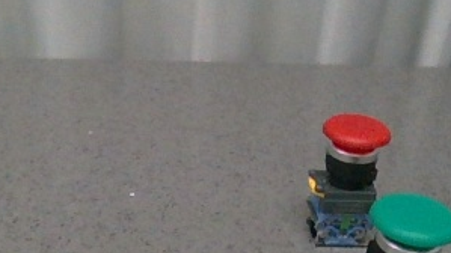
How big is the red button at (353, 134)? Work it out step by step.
True span ≈ 3.6 cm
Edges: (326, 134), (391, 134)
Span in pixels = 391 − 326 = 65 px
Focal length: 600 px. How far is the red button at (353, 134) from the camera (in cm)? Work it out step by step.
Depth = focal length × true span / span in pixels = 600 × 3.6 / 65 = 33.2 cm
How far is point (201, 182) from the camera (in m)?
0.435
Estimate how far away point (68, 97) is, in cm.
57.8
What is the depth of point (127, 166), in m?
0.455
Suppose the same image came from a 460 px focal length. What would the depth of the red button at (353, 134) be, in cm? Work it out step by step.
Depth = focal length × true span / span in pixels = 460 × 3.6 / 65 = 25.5 cm
